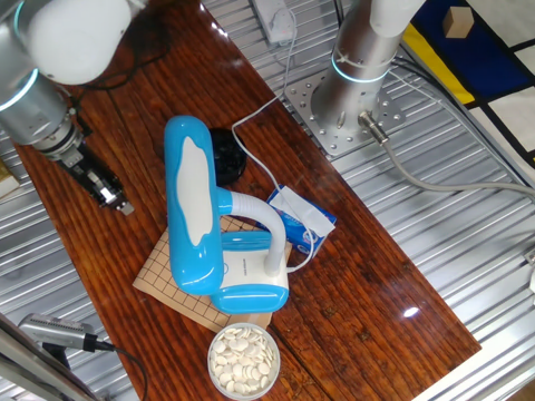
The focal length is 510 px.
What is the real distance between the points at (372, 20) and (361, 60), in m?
0.103
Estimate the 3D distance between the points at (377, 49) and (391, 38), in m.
0.033
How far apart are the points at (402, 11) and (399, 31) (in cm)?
5.9
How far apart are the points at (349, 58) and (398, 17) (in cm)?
13.8
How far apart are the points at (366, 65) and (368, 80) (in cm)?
4.8
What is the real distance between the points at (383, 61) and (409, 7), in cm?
13.6
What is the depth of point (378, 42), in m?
0.978
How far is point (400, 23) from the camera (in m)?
0.944
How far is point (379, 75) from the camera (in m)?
1.063
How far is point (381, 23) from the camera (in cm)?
93.1
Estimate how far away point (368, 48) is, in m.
0.994
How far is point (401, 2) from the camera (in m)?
0.890
